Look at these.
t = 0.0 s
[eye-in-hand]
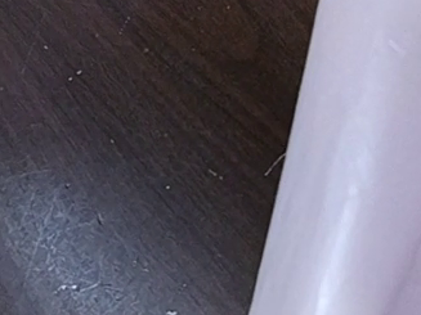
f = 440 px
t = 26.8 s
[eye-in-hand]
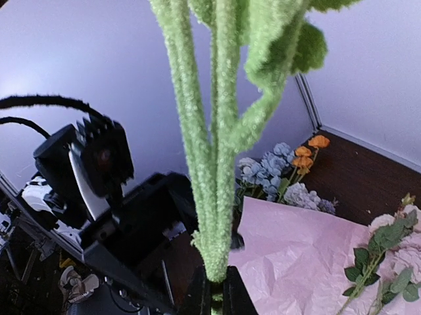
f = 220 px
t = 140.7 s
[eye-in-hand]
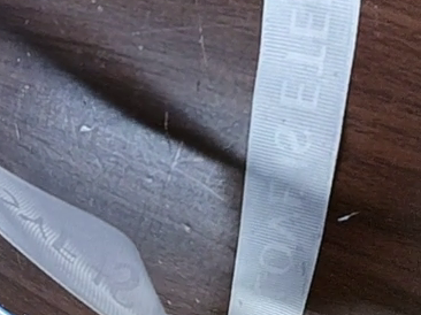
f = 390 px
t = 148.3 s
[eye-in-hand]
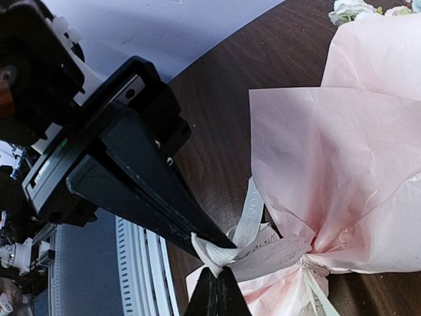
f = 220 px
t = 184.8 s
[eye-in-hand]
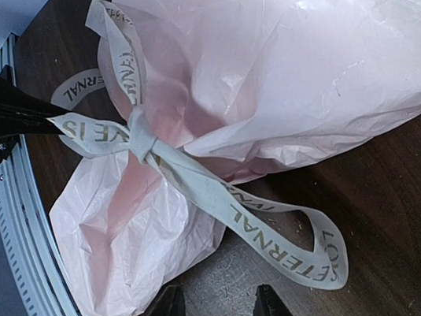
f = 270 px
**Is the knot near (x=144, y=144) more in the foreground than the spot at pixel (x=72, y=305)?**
yes

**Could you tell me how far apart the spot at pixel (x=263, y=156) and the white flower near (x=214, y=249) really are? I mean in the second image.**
~72.8 cm

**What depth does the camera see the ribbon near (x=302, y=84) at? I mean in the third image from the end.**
Somewhere near 10.1 cm.

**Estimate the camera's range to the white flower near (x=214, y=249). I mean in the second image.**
The camera is 8.2 cm from the white flower near (x=214, y=249).

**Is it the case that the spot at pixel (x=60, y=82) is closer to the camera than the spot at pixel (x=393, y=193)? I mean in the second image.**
no

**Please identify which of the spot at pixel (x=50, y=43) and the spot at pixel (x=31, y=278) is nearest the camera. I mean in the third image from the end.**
The spot at pixel (x=50, y=43), I think.

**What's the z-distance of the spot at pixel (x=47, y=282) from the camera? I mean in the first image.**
About 20.7 cm.

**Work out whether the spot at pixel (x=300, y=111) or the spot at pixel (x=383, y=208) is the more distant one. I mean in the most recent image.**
The spot at pixel (x=383, y=208) is the more distant one.

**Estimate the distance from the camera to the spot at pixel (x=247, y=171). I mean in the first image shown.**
The spot at pixel (x=247, y=171) sits about 20.4 cm away.

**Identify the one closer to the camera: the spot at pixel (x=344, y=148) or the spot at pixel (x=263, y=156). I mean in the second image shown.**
The nearer one is the spot at pixel (x=344, y=148).

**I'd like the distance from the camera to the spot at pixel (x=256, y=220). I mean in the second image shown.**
48.0 cm or so.

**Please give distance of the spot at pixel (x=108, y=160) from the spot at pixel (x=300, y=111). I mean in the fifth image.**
Roughly 12.3 cm in a straight line.

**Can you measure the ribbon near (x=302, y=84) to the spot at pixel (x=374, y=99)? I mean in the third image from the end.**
2.0 cm

